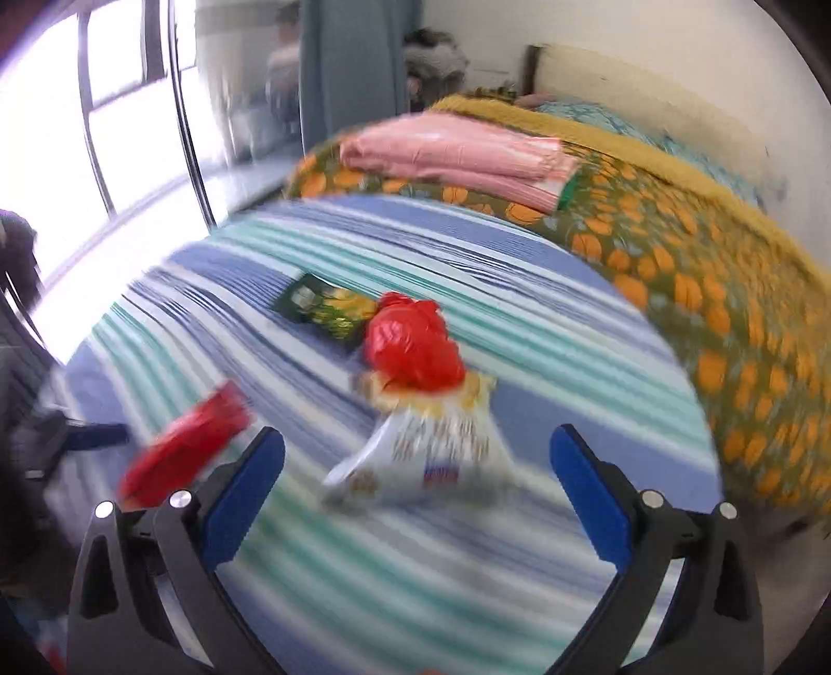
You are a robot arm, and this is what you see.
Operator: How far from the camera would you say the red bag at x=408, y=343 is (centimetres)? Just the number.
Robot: 15.9
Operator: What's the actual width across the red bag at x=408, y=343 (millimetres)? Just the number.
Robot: 50
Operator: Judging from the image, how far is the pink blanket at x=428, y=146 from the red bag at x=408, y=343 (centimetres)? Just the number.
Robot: 36.9
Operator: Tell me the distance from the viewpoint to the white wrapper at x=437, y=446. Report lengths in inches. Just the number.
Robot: 5.3
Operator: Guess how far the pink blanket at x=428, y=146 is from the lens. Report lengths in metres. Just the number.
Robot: 0.395
